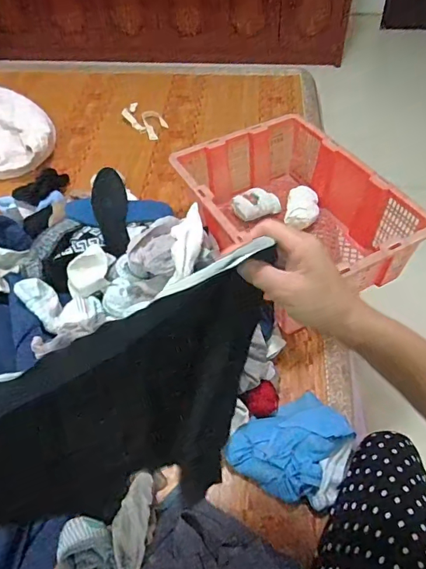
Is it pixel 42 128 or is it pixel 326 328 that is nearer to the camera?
pixel 326 328

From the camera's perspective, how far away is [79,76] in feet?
4.793

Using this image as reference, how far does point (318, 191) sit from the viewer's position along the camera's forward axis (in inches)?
40.34

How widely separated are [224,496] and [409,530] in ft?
0.836

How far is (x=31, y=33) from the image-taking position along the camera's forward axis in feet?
7.363

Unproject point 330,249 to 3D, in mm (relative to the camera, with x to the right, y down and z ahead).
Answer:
(265, -80, 979)

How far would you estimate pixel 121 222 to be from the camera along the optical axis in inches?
38.14

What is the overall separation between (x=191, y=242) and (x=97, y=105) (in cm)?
82.1

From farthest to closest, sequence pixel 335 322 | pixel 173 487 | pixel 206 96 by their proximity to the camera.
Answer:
1. pixel 206 96
2. pixel 173 487
3. pixel 335 322

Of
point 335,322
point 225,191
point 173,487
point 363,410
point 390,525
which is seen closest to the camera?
point 335,322

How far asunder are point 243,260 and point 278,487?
422mm

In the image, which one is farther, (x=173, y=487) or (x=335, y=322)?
(x=173, y=487)

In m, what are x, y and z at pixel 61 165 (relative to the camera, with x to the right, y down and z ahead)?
(-0.404, -0.320, 1.183)

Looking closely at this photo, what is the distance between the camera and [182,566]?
588 mm

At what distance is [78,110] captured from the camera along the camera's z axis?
52.56 inches

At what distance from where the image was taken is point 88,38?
7.317 feet

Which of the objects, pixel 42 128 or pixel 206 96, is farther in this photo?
pixel 206 96

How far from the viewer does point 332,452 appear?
0.674 metres

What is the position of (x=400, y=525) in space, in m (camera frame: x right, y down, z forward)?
(0.241, 0.309, 0.565)

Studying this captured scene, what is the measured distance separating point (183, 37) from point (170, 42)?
81 mm

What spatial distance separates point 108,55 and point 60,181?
57.88 inches

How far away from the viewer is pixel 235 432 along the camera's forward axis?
0.689 meters

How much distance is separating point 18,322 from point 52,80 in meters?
1.048
